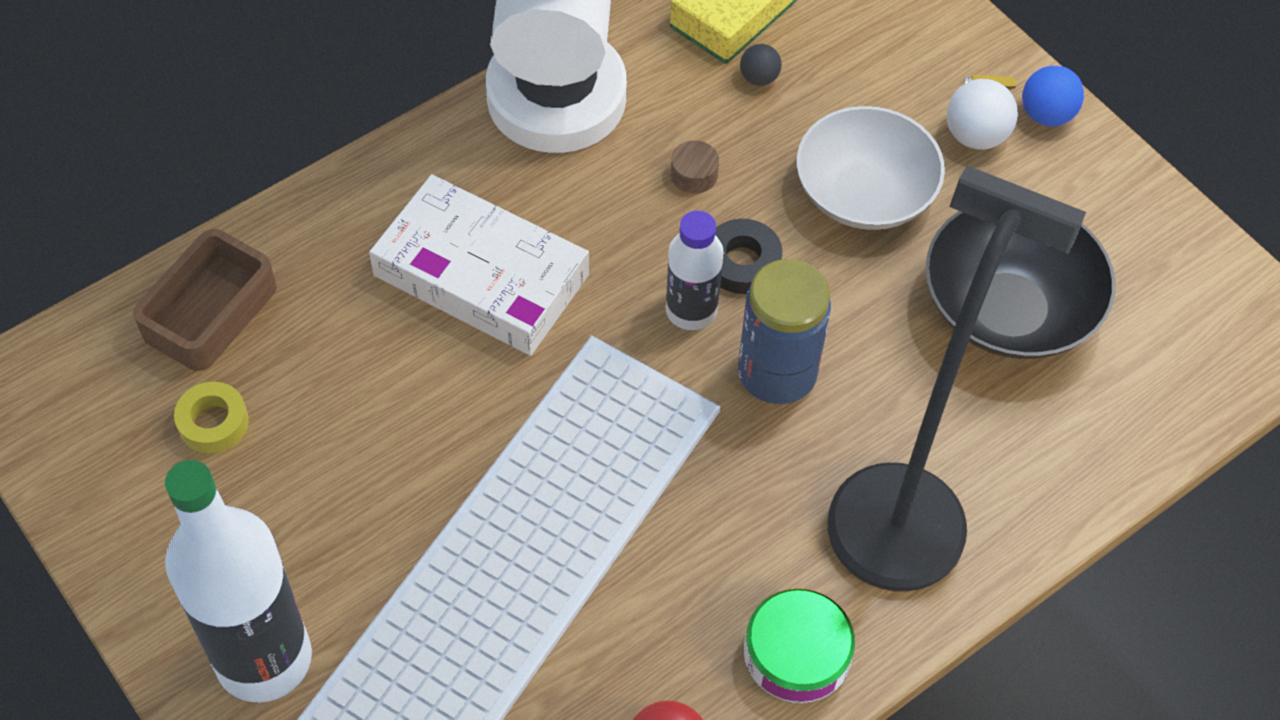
Verify: width of the bowl at (870, 167) > 0.2 m? Answer: no
Verify: width of the ball at (981, 114) > 0.03 m? Answer: yes
Range to the bowl at (870, 167), in m? Roughly is fine. Answer in a sentence. Answer: The photo places the bowl at (870, 167) at a depth of 1.7 m.
How far does the camera sit from the ball at (981, 114), in m? Roughly is fine. Answer in a sentence. Answer: In this image, the depth of the ball at (981, 114) is roughly 1.6 m.
